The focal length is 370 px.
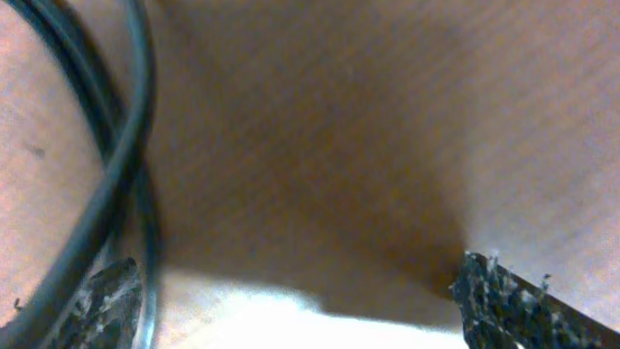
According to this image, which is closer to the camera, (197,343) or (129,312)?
(129,312)

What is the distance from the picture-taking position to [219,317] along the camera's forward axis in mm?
109

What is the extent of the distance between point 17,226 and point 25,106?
0.04m

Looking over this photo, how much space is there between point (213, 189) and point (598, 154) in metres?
0.10

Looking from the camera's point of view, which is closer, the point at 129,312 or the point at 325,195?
the point at 129,312

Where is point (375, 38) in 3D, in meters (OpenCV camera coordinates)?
(0.017, -0.035, 0.093)

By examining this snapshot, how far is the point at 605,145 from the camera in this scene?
9.3 cm

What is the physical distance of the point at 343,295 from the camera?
0.10 meters

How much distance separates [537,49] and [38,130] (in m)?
0.14

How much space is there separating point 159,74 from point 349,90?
53mm

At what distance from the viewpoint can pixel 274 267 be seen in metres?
0.10

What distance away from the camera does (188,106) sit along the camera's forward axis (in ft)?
0.33

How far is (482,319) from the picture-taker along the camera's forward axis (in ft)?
0.27

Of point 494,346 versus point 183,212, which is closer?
point 494,346

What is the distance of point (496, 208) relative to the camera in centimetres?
9.8

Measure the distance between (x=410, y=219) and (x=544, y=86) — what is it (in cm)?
4.7

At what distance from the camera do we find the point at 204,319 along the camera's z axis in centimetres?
10.9

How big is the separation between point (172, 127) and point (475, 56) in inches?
3.26

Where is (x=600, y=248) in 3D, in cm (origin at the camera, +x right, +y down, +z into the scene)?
(7.5, 1.9, 9.7)

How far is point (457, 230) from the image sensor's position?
0.10 metres

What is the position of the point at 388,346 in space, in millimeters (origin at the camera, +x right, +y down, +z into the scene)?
(22, 49, 106)
